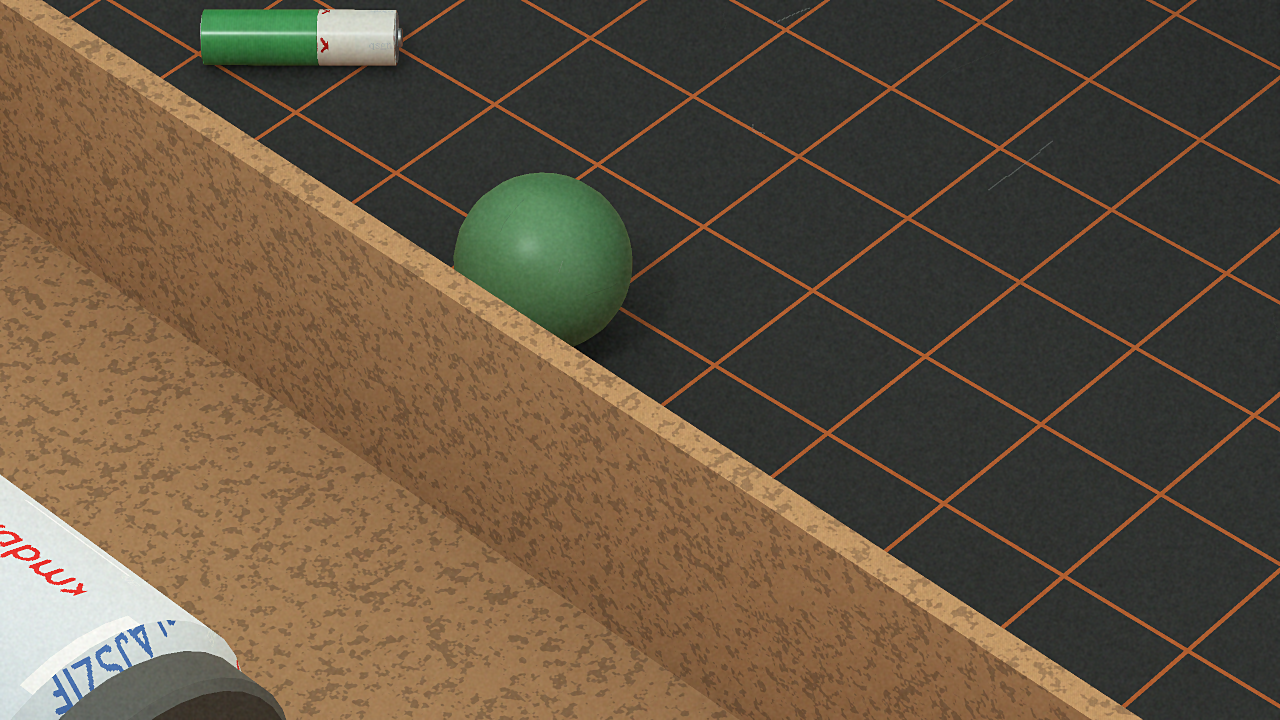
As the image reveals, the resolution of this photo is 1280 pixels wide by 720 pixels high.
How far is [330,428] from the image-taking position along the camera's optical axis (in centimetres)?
117.4

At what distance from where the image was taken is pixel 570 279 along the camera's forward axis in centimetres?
117.3

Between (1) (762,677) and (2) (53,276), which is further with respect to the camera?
(2) (53,276)

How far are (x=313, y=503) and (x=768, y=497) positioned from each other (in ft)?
0.481

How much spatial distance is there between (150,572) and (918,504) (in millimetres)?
179

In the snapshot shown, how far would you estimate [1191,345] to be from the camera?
3.933ft

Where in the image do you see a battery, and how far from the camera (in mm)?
[300, 37], 1273 mm

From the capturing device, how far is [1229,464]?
3.833 ft

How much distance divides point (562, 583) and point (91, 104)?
0.538ft

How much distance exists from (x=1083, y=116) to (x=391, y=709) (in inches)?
10.46

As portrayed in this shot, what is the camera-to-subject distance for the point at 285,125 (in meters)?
1.265

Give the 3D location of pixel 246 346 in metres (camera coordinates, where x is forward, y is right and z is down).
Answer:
(1.183, -0.093, -0.003)

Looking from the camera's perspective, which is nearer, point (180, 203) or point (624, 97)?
point (180, 203)

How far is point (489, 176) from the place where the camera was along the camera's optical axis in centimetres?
124.9

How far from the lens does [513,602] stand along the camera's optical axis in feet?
3.723

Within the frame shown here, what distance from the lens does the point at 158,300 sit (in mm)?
1203

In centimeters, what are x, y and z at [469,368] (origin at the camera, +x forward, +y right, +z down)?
(111.4, -3.8, 0.2)

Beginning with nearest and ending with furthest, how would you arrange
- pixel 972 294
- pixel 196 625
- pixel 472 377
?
1. pixel 196 625
2. pixel 472 377
3. pixel 972 294
